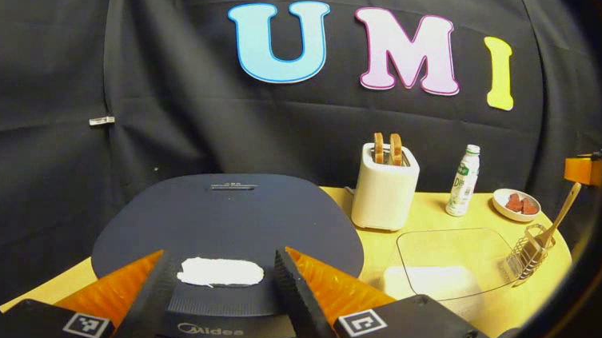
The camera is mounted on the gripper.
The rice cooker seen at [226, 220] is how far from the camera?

About 21.9 centimeters.

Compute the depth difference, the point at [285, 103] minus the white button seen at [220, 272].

Roughly 61.7 centimeters farther from the camera.

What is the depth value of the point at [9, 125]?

It's roughly 33.1 centimeters from the lens.

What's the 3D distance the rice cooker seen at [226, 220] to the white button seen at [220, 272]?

About 7.7 centimeters, straight-line.

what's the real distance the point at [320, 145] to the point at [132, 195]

76.7 centimeters

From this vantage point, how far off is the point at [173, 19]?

Estimated at 66.2 centimeters.

